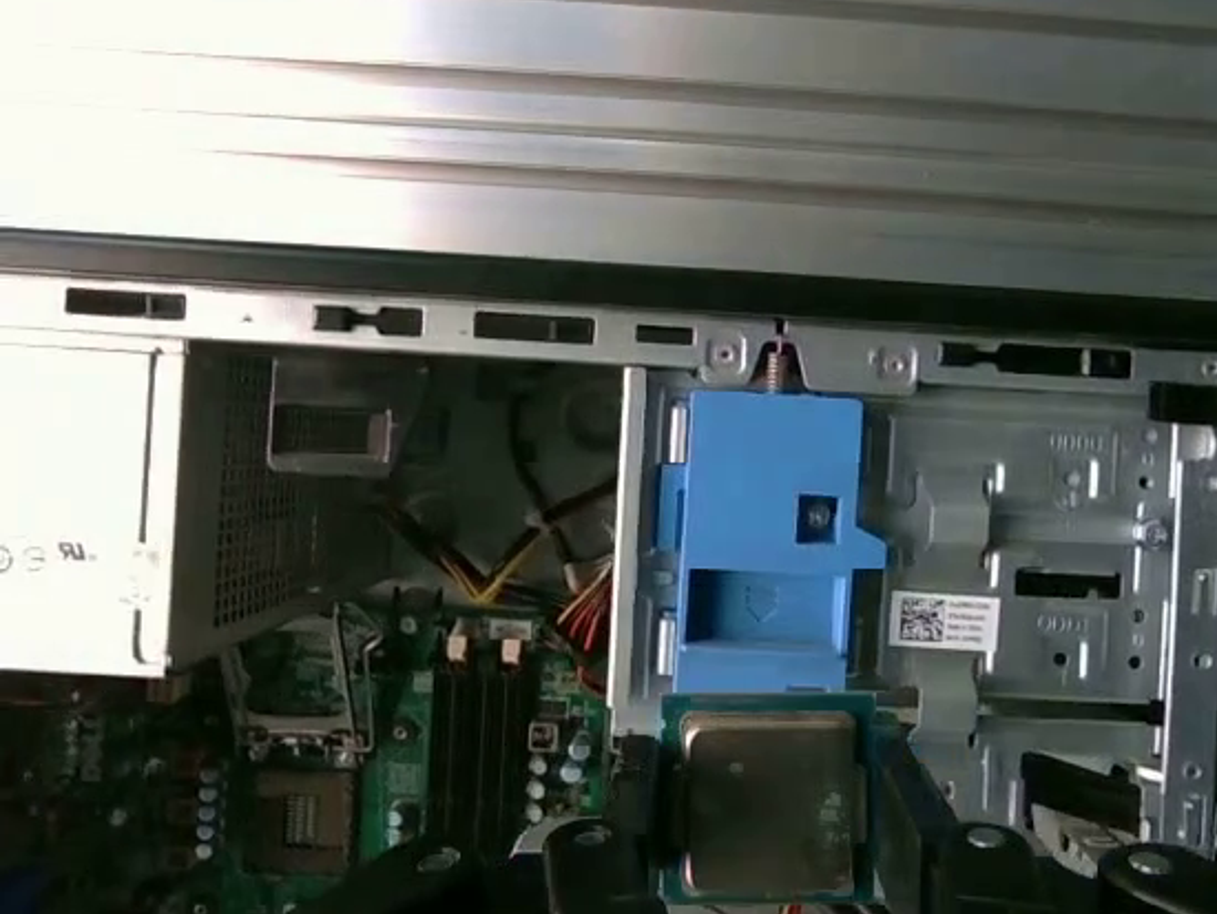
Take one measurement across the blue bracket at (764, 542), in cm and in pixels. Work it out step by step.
True size ≈ 5.1 cm
Edges: (656, 542), (883, 542)
Size in pixels = 883 − 656 = 227 px
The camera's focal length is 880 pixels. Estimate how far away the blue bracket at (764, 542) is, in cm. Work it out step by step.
Distance from the camera = focal length × true size ÷ size in pixels = 880 × 5.1 ÷ 227 = 19.8 cm
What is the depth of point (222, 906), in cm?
34.2
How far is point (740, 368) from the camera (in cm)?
19.8
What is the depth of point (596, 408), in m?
0.358
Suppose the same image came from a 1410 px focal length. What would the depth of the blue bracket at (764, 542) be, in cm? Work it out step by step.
Distance from the camera = focal length × true size ÷ size in pixels = 1410 × 5.1 ÷ 227 = 31.7 cm
